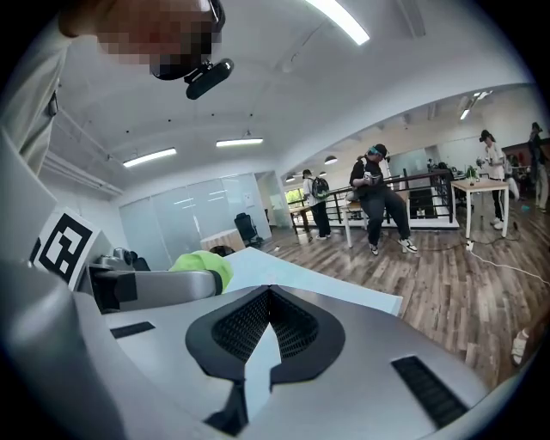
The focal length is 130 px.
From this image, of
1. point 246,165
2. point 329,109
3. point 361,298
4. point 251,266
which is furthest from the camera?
point 246,165

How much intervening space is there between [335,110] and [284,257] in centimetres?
331.7

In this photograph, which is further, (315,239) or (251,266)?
(315,239)

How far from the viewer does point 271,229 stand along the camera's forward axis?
17.995 feet

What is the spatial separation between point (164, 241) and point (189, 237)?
0.69 m

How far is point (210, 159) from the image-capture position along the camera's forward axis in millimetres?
3411

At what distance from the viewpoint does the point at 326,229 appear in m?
2.83

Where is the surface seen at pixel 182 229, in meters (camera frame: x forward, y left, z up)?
(3.070, 2.408, -0.279)

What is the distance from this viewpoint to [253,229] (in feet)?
12.02

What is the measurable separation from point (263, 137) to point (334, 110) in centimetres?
236.4

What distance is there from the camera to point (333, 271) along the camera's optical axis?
1.57m

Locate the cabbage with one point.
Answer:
[205, 265]

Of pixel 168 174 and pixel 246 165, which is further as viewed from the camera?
pixel 246 165

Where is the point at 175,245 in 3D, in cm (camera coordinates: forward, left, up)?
(296.2, 258.0, -69.0)

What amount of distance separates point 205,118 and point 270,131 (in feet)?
6.39

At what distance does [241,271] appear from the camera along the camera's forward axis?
0.77m

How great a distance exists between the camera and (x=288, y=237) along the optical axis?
3661 millimetres

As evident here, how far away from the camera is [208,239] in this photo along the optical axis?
276.4 cm
